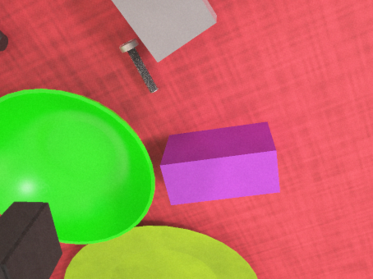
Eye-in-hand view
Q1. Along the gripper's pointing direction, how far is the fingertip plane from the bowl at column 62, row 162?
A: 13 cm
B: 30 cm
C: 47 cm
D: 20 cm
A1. D: 20 cm

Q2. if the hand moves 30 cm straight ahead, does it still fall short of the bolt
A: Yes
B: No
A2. B: No

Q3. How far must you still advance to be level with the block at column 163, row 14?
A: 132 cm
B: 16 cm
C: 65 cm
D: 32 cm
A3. B: 16 cm

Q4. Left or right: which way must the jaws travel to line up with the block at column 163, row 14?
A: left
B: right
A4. A: left

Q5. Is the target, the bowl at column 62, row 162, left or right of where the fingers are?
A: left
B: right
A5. A: left

